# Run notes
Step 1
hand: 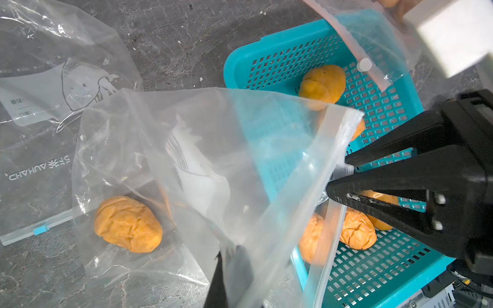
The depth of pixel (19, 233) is 10.1 inches.
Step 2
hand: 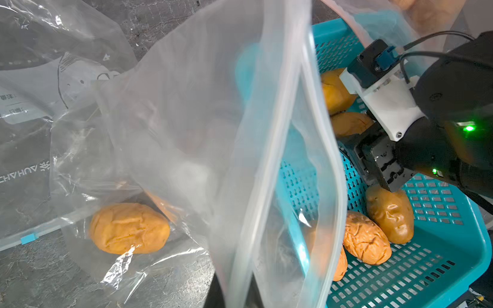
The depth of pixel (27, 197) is 9.4 inches.
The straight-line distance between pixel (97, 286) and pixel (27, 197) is 5.4 inches.
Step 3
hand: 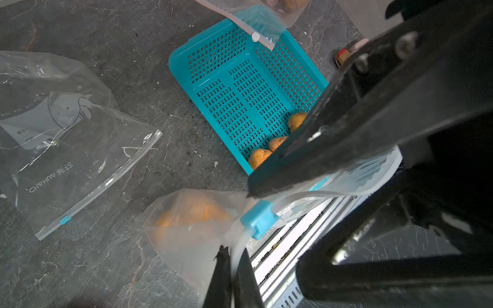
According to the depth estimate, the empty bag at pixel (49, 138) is 13.9 inches from the camera.
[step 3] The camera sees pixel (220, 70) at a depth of 18.9 inches.
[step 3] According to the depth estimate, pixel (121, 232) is 14.5 inches from the camera.
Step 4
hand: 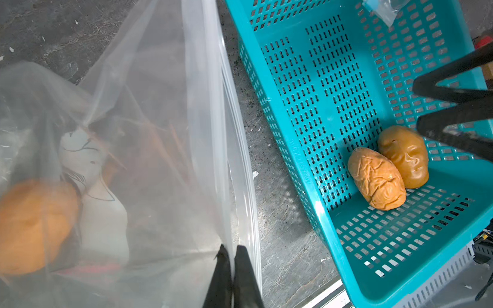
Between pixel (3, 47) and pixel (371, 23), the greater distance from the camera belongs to pixel (371, 23).
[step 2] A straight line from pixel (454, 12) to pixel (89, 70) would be 23.7 inches long.
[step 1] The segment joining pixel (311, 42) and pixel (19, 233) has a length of 18.6 inches.
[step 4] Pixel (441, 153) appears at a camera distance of 12.1 inches.
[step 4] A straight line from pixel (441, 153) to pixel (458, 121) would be 8.3 inches long.
